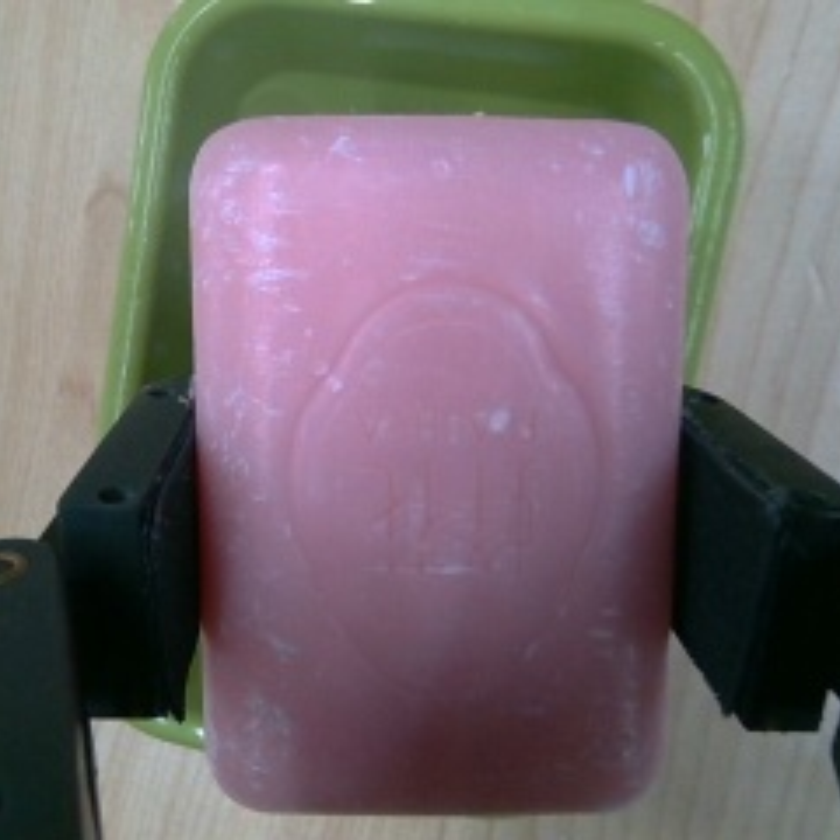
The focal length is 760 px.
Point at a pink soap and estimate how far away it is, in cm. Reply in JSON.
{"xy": [442, 253], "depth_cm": 6.5}
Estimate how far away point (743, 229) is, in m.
0.141
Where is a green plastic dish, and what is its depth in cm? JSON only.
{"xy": [607, 61], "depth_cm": 11.0}
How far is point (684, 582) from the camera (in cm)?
7.6
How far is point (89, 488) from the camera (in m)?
0.067
